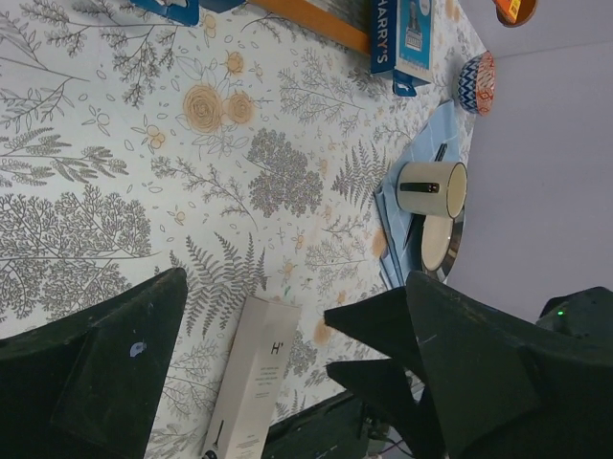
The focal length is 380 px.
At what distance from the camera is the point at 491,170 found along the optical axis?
2.893 feet

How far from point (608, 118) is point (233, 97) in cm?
81.4

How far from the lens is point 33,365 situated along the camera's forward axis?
0.065m

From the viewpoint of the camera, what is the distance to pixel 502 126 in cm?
87.5

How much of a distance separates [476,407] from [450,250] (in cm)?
76.6

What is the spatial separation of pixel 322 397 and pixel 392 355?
0.296 metres

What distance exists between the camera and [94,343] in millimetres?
84

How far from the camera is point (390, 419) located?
1.105 ft

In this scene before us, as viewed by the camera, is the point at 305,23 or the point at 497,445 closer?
the point at 497,445

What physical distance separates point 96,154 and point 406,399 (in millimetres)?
330

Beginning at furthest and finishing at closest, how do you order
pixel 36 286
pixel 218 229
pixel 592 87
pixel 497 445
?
pixel 592 87
pixel 218 229
pixel 36 286
pixel 497 445

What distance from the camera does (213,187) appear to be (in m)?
0.338

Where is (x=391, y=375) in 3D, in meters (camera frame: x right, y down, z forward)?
(0.090, 0.139, 0.364)

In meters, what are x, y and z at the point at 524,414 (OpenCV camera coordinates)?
(0.043, 0.035, 0.071)

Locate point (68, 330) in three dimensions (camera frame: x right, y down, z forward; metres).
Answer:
(-0.053, 0.022, 0.085)

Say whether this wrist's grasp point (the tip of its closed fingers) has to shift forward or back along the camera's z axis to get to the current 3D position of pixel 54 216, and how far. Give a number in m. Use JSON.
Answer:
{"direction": "forward", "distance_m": 0.095}

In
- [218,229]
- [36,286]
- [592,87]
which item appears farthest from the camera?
[592,87]

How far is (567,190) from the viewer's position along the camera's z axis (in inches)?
31.11

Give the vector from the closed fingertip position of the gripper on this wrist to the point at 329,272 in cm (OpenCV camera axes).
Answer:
(4.3, 3.4, 35.3)

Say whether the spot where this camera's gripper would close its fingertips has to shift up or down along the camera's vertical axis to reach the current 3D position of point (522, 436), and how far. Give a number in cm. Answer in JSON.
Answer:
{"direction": "down", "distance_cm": 2.2}

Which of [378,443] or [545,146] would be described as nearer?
[378,443]

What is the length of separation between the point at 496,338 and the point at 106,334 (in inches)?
3.54

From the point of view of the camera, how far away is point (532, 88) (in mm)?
843

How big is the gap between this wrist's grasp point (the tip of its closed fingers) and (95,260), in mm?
189

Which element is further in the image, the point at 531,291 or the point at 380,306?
the point at 531,291

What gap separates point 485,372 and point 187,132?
28.6 centimetres

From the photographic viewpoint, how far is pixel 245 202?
37.1 centimetres
